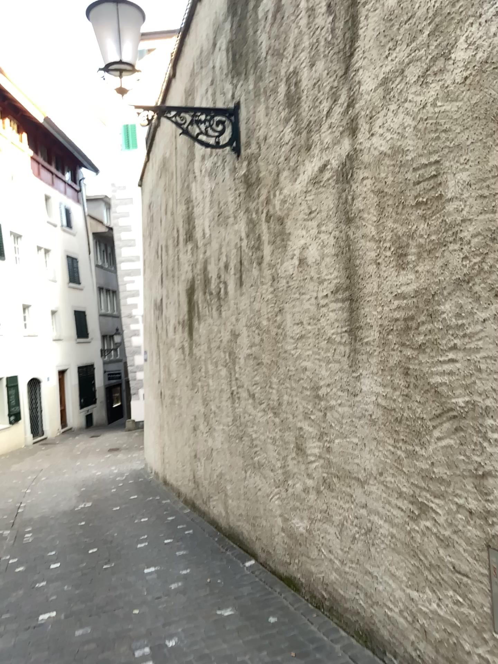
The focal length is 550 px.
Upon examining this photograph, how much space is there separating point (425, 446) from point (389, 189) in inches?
42.7

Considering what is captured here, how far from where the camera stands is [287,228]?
11.6 feet

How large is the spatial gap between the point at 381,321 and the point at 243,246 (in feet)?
7.47

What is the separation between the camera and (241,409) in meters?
4.84

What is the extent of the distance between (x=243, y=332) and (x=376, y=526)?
2.36 meters

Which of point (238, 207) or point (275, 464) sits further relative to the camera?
point (238, 207)

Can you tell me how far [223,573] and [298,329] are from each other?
7.18ft

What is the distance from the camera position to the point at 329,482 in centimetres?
310

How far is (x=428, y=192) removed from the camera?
2.11 m

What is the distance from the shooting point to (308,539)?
3436 mm

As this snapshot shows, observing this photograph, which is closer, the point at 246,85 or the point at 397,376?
the point at 397,376

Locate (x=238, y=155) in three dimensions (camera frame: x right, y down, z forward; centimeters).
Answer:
(-8, -143, 467)

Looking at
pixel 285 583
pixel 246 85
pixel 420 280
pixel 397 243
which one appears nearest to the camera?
pixel 420 280

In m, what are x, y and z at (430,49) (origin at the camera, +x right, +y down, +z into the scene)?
(0.69, -1.04, 2.08)

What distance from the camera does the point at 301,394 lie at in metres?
3.45

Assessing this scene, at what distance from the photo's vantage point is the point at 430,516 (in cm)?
217

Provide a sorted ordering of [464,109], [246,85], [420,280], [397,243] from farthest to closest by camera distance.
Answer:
[246,85], [397,243], [420,280], [464,109]

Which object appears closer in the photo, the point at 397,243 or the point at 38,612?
the point at 397,243

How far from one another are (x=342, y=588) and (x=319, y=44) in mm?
2999

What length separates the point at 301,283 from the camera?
11.0 ft

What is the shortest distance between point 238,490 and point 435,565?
118 inches

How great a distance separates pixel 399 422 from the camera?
7.77 feet

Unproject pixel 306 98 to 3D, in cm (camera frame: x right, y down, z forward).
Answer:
(34, -133, 324)
